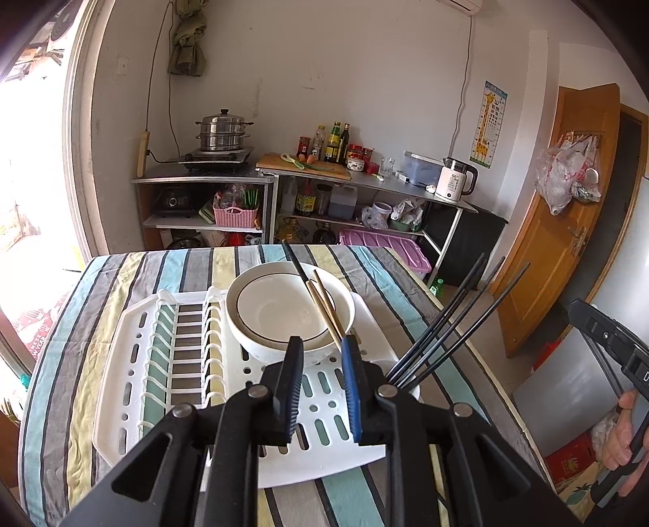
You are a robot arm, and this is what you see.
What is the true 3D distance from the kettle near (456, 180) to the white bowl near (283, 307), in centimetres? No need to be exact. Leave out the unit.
121
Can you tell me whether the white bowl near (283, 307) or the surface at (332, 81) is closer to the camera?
white bowl near (283, 307)
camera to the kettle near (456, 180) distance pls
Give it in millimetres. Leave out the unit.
1090
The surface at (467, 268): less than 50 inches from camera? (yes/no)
no
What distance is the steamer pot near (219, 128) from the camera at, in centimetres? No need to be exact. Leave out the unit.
97
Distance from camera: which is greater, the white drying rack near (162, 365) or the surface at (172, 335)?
surface at (172, 335)
